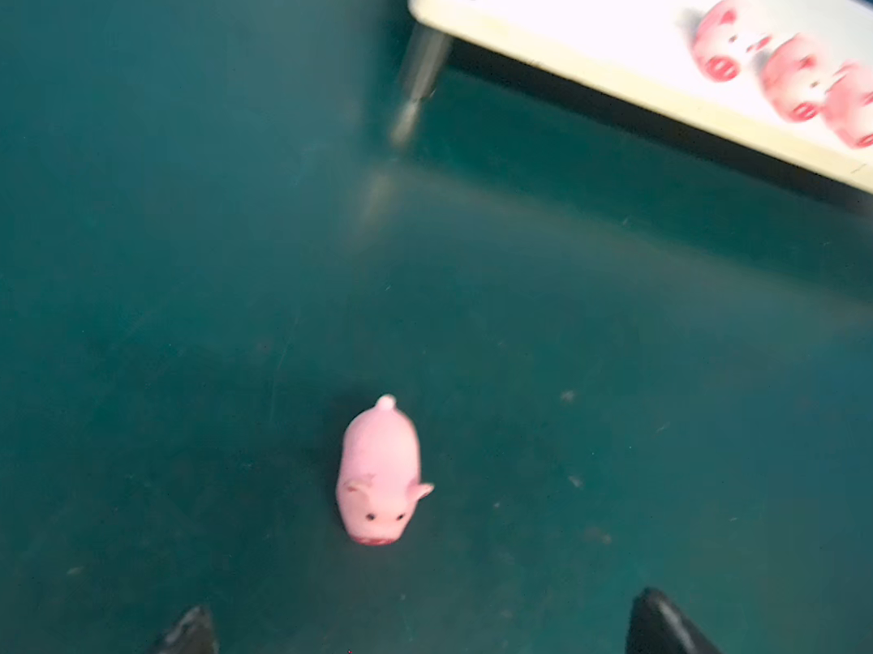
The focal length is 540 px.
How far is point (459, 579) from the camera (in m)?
0.21
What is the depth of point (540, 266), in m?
0.30
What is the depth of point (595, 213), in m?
0.33
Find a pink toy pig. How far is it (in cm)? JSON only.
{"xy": [384, 490], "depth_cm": 19.6}
